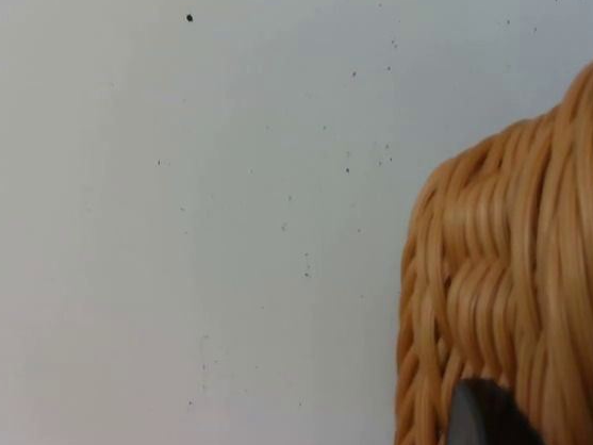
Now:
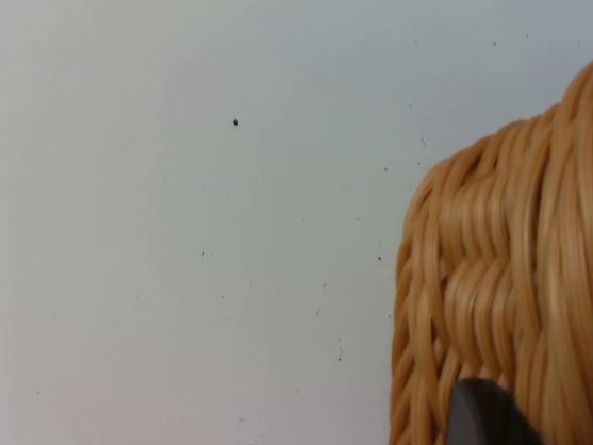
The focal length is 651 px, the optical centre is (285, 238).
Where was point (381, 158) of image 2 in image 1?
[349, 61]
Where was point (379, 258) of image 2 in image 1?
[347, 169]
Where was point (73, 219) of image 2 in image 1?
[12, 123]
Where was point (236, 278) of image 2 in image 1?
[195, 189]
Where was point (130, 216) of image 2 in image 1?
[75, 121]
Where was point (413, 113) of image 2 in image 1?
[384, 13]
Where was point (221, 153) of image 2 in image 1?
[175, 53]
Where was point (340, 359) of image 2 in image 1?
[306, 273]
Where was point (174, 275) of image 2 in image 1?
[126, 185]
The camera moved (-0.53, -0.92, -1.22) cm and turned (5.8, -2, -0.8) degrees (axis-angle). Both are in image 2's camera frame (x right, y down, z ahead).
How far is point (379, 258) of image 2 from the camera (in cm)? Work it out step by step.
Same point in image 1: (347, 169)
Lens distortion: small
Without the rotation = (347, 169) rotated by (-5.8, 2, 0.8) degrees = (370, 236)
Shift in y = 236 - 258 = -22 px
Pixels from centre = 236 - 238 = -2 px
Depth = (focal length * move down - pixels from centre * move ahead) / shift = (651 * (-0.92) - (-2) * (-1.22)) / (-22) = (-598.92 - 2.44) / (-22) = -601.36 / (-22) = 27.3 cm
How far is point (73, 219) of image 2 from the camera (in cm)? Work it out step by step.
Same point in image 1: (12, 123)
Lens distortion: small
Without the rotation = (12, 123) rotated by (-5.8, 2, 0.8) degrees = (43, 188)
Shift in y = 188 - 219 = -31 px
Pixels from centre = 188 - 238 = -50 px
Depth = (focal length * move down - pixels from centre * move ahead) / shift = (651 * (-0.92) - (-50) * (-1.22)) / (-31) = (-598.92 - 61) / (-31) = -659.92 / (-31) = 21.3 cm
